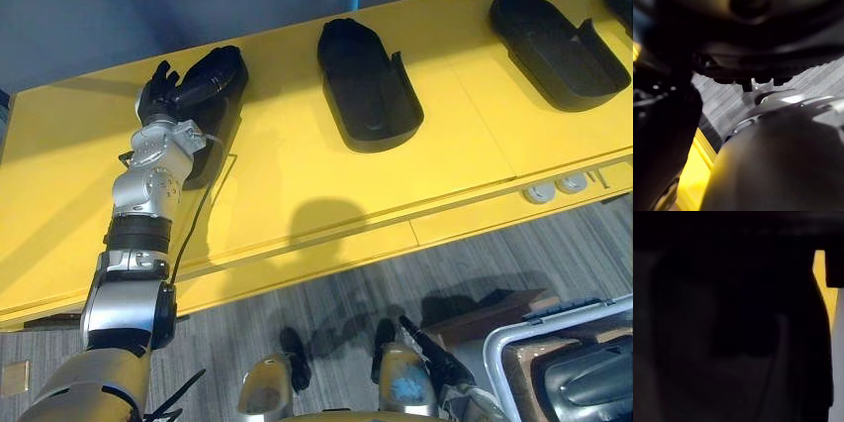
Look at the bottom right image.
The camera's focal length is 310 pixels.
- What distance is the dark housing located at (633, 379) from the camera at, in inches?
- 3.2 inches, roughly.
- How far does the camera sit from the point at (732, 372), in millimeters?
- Maybe 97 millimeters.
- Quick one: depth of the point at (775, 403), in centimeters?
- I'd estimate 11.0 centimeters.
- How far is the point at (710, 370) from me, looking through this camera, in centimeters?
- 9.2 centimeters.
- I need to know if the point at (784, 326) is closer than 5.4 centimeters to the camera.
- no
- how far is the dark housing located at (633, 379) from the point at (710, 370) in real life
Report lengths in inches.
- Around 0.8 inches, point to point.
